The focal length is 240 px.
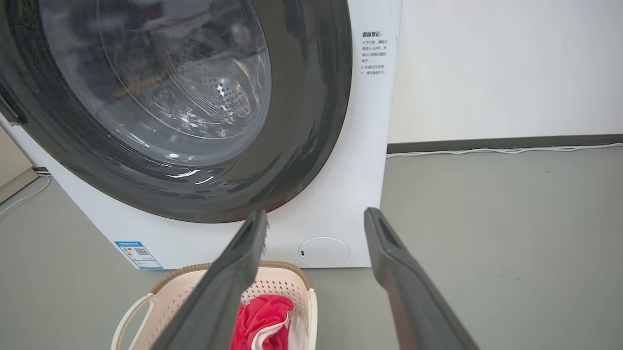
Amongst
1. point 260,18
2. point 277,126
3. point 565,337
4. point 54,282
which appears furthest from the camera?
point 54,282

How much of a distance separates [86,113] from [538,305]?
0.868 m

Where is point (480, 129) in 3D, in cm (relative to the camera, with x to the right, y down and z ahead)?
(59.3, -16.5, 82.4)

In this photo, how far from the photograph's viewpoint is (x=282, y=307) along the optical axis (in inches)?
15.98

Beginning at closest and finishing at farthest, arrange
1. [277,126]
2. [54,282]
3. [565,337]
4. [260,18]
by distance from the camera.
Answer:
1. [260,18]
2. [277,126]
3. [565,337]
4. [54,282]

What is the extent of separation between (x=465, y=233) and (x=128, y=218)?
778 millimetres

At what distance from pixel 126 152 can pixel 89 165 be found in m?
0.062

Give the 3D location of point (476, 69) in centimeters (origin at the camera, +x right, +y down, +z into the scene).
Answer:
(50.1, -32.5, 70.6)

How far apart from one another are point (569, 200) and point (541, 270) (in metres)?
0.293

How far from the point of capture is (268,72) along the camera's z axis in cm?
28.1

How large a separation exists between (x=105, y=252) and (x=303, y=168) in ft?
2.443

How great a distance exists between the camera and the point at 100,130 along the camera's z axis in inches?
13.97

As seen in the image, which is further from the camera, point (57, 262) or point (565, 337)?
point (57, 262)

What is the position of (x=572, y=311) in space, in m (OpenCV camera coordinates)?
(0.507, 0.262, 0.432)

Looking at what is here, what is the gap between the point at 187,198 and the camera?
40.1cm

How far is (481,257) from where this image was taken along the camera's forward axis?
550 millimetres

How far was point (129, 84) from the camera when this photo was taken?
0.342m

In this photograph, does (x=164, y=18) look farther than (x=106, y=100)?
No

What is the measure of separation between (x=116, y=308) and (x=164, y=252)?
0.186 meters

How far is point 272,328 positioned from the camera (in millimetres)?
378

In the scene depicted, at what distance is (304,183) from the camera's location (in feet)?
1.152

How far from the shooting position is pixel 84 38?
11.58 inches

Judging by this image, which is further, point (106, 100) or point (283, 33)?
point (106, 100)
